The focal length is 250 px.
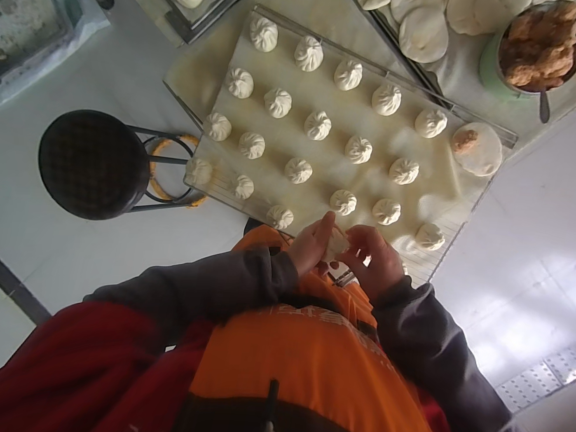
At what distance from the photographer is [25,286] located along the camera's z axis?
1690mm

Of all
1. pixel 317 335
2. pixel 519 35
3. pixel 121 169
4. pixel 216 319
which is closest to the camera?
pixel 317 335

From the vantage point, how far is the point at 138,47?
1254 mm

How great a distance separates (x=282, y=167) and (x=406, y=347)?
0.395m

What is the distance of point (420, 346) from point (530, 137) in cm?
50.3

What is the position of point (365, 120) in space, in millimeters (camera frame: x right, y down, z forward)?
(159, -197, 521)

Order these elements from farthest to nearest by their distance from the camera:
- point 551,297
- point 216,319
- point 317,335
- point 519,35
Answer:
1. point 551,297
2. point 519,35
3. point 216,319
4. point 317,335

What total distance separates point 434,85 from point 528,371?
5.837 feet

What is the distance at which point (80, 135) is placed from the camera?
76.0 cm

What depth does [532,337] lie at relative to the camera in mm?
1395

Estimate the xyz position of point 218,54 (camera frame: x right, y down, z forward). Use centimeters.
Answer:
(-14.3, -33.5, 52.3)

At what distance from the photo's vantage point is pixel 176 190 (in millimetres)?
1416

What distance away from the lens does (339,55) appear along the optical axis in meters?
0.500

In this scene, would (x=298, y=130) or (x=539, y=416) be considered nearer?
(x=298, y=130)

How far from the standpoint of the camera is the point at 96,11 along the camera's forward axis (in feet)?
4.093

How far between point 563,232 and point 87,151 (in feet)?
6.979

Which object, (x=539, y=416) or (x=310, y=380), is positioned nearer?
(x=310, y=380)

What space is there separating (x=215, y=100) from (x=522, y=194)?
1.578 metres

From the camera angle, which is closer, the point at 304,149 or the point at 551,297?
the point at 304,149

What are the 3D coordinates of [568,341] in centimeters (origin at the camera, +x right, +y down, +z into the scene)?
(153.8, 68.8, 138.7)

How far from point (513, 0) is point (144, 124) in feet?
4.788

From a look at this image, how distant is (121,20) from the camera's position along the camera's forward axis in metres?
1.229

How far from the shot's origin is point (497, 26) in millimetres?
481
